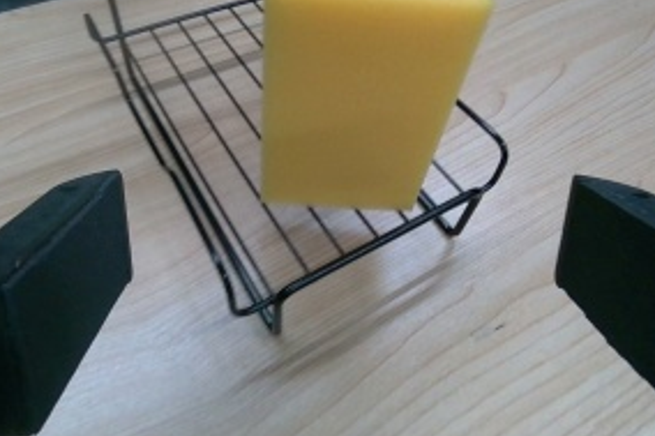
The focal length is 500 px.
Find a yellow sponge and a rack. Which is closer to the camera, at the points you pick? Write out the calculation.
Yellow sponge: at (379, 5), depth ≈ 14.9 cm
Rack: at (185, 61), depth ≈ 33.8 cm
Depths: 14.9 < 33.8
Closer to the camera: yellow sponge
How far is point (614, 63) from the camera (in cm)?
36.3
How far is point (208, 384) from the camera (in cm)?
21.0
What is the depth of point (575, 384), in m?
0.22
